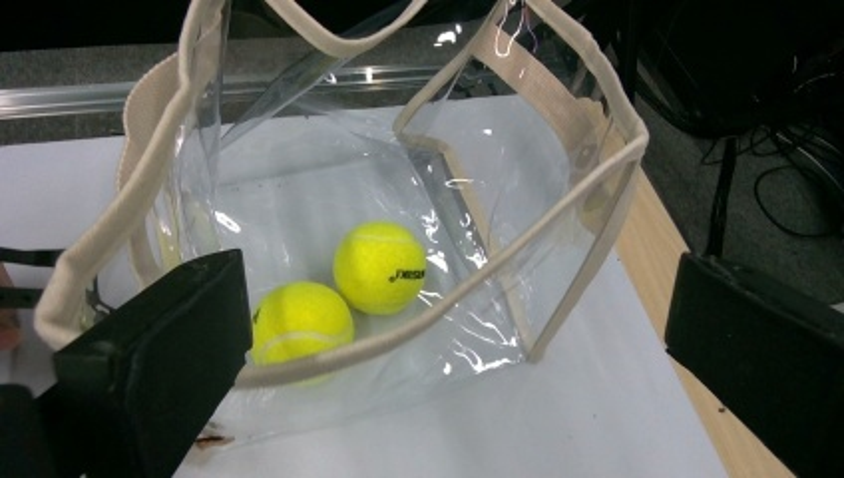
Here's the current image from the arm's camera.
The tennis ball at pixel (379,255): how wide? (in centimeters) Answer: It measures about 7 cm.
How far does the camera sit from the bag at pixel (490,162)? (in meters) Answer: Estimated at 0.42 m.
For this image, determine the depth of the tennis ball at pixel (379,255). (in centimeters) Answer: The depth is 30 cm.
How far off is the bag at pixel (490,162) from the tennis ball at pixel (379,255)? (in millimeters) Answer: I'd say 172 mm.
